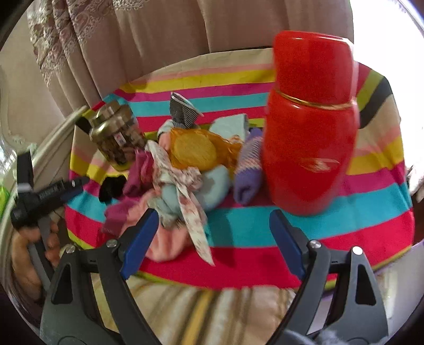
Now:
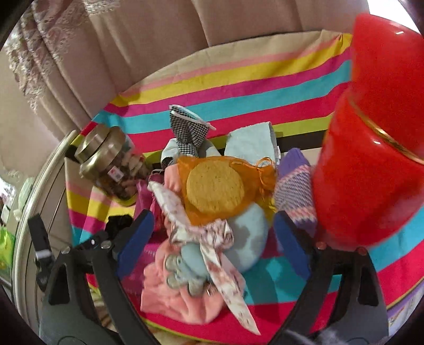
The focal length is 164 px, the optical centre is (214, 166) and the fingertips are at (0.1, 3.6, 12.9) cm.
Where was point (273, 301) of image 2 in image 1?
[229, 245]
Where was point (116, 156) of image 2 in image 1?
[122, 127]
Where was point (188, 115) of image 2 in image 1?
[183, 101]
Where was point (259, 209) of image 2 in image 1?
[224, 168]
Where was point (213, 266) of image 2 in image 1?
[183, 199]
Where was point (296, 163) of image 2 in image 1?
[254, 136]
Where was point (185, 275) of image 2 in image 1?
[161, 211]
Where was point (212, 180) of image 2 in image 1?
[193, 145]
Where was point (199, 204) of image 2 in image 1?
[181, 158]
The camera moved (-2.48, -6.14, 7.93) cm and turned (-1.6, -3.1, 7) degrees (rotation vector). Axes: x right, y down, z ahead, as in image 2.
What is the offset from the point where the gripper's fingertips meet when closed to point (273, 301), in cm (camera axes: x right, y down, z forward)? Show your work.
In image 1: (229, 245)
Lens distortion: too large to triangulate
Estimated depth ≈ 14.0 cm
Right of the camera ≈ 7.1 cm
Down from the camera ≈ 16.5 cm
From the fingertips = (right, down, depth) - fingertips = (7.1, 16.5, 14.0) - (0.1, 3.6, 12.9) = (7.0, 12.9, 1.1) cm
Would closing now pinch that exact spot? no
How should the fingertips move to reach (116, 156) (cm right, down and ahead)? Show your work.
In image 1: (122, 127)
Lens distortion: too large to triangulate
Estimated depth ≈ 27.8 cm
Right of the camera ≈ -19.2 cm
Down from the camera ≈ -1.8 cm
From the fingertips = (right, down, depth) - fingertips = (-19.2, -1.8, 27.8) - (0.1, 3.6, 12.9) = (-19.3, -5.4, 14.9) cm
Would closing now pinch that exact spot? no
